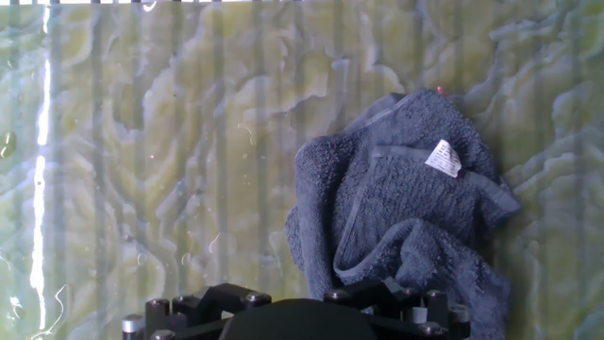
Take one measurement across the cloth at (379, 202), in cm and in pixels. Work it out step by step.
Real span ≈ 20.2 cm
Edges: (296, 190), (502, 221)
Span in the image = sqrt((502 - 296)^2 + (221 - 190)^2) = 208 px
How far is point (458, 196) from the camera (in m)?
0.38
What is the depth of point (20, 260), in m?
0.42
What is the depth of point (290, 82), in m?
0.42
